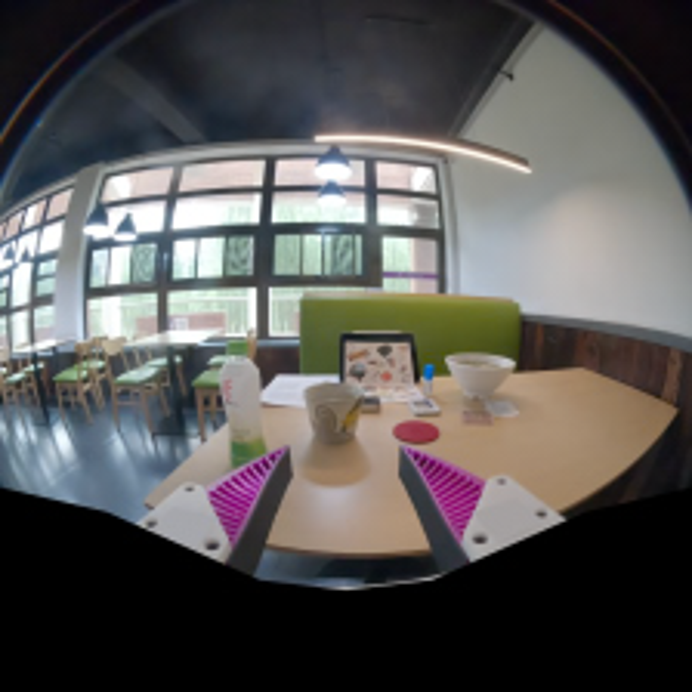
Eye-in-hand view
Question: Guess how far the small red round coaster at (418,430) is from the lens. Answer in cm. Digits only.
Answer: 49.3

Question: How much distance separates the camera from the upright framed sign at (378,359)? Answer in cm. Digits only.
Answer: 86.6

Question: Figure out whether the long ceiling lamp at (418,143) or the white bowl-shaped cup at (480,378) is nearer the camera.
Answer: white bowl-shaped cup

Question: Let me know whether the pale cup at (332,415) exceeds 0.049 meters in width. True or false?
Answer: true

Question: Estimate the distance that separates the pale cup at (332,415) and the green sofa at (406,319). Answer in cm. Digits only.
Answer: 109.1

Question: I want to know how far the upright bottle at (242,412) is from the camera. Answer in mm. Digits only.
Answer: 344

